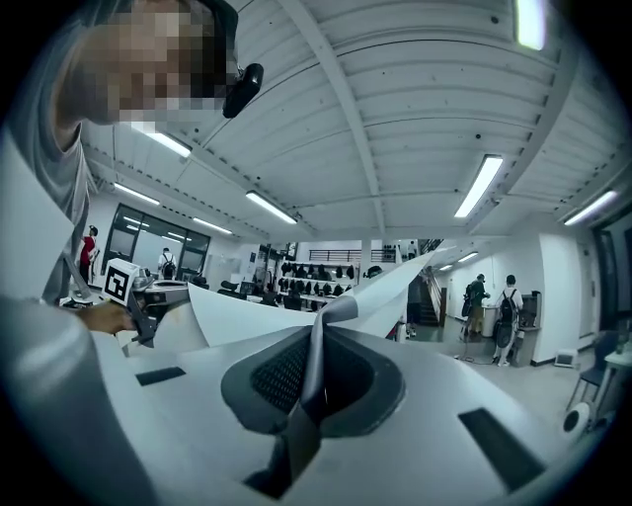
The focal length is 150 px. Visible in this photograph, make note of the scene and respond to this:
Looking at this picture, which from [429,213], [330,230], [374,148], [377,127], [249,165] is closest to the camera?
[377,127]

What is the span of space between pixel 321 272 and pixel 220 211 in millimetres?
3260

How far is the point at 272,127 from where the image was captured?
1394mm

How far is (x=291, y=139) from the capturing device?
5.104 feet

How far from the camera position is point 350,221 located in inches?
142.09

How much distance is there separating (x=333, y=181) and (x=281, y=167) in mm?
833

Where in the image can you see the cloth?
[227,314]

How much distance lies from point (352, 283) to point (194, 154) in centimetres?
365.1

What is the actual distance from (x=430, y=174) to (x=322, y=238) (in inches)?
123.59

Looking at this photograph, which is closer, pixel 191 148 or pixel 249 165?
pixel 191 148

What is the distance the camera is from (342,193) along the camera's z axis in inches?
99.63

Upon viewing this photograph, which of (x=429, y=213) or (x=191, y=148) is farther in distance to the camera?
(x=429, y=213)

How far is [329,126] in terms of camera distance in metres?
1.33

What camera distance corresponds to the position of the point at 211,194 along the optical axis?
2852 mm

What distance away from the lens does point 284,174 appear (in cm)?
220.8

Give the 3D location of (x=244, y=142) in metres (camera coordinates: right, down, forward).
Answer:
(-0.933, -1.459, 1.597)

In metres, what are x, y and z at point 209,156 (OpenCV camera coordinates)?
(-1.570, -1.442, 1.721)

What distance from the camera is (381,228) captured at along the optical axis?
3289mm
